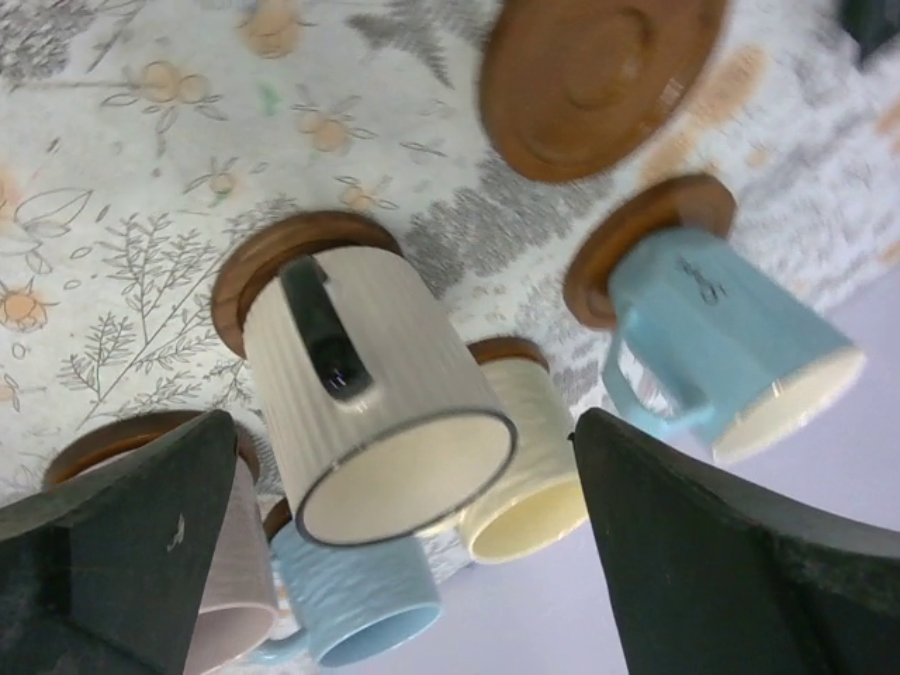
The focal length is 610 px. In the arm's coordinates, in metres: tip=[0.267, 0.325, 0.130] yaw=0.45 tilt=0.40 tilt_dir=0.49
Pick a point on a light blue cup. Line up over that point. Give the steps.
Light blue cup: pixel (751, 364)
Going straight down, the gripper lands at: (274, 161)
Gap right in the picture: about 0.173 m
Gap up in the picture: about -0.087 m
Picture right, in the arm's axes = (cos(yaw), sin(yaw)) = (cos(0.45), sin(0.45)) = (0.900, 0.435)
Picture up, in the arm's axes = (-sin(yaw), cos(yaw)) = (-0.435, 0.900)
Move = gap right * picture right + gap up * picture up = 0.173 * (0.900, 0.435) + (-0.087) * (-0.435, 0.900) = (0.194, -0.003) m
Target = tip + move = (0.267, 0.325) + (0.194, -0.003) = (0.461, 0.322) m
Length of the move = sqrt(0.194^2 + (-0.003)^2) = 0.194 m
Lined up to begin with (within 0.02 m)? 0.194 >= 0.02, so no
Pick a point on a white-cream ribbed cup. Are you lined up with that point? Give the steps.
White-cream ribbed cup: pixel (391, 456)
Going straight down, the gripper lands at: (274, 161)
Gap right in the picture: about 0.004 m
Gap up in the picture: about -0.062 m
Picture right, in the arm's axes = (cos(yaw), sin(yaw)) = (cos(0.45), sin(0.45)) = (0.900, 0.435)
Picture up, in the arm's axes = (-sin(yaw), cos(yaw)) = (-0.435, 0.900)
Move = gap right * picture right + gap up * picture up = 0.004 * (0.900, 0.435) + (-0.062) * (-0.435, 0.900) = (0.031, -0.054) m
Target = tip + move = (0.267, 0.325) + (0.031, -0.054) = (0.298, 0.271) m
Length of the move = sqrt(0.031^2 + (-0.054)^2) = 0.062 m
Lined up (within 0.02 m)? 0.062 >= 0.02, so no
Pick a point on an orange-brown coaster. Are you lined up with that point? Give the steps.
Orange-brown coaster: pixel (594, 62)
Going straight down, the gripper lands at: (274, 161)
Gap right in the picture: about 0.131 m
Gap up in the picture: about 0.014 m
Picture right, in the arm's axes = (cos(yaw), sin(yaw)) = (cos(0.45), sin(0.45)) = (0.900, 0.435)
Picture up, in the arm's axes = (-sin(yaw), cos(yaw)) = (-0.435, 0.900)
Move = gap right * picture right + gap up * picture up = 0.131 * (0.900, 0.435) + 0.014 * (-0.435, 0.900) = (0.112, 0.070) m
Target = tip + move = (0.267, 0.325) + (0.112, 0.070) = (0.379, 0.395) m
Length of the move = sqrt(0.112^2 + 0.070^2) = 0.132 m
Lined up (within 0.02 m)? 0.132 >= 0.02, so no
